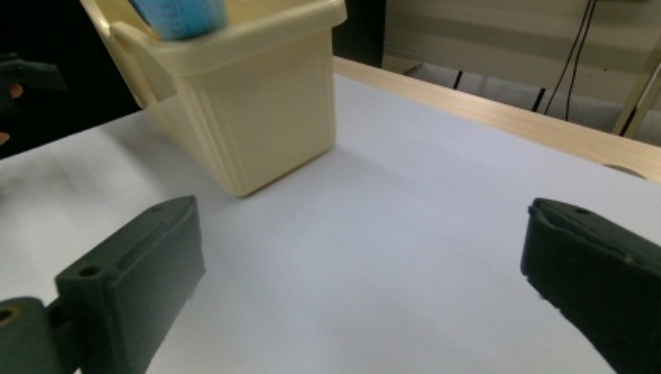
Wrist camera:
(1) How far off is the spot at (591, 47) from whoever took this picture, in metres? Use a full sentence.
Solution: The z-distance from the camera to the spot at (591, 47) is 1.153 metres.
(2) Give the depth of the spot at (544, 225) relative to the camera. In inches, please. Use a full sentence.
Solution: The estimated depth of the spot at (544, 225) from the camera is 3.1 inches.
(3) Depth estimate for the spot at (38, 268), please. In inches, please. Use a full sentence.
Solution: The depth of the spot at (38, 268) is 11.5 inches.
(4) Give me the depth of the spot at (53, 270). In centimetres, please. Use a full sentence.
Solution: The z-distance from the camera to the spot at (53, 270) is 28.8 centimetres.
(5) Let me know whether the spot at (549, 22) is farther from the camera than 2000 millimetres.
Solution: Nope
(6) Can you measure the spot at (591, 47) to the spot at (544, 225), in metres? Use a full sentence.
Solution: The distance separating the spot at (591, 47) and the spot at (544, 225) is roughly 1.453 metres.
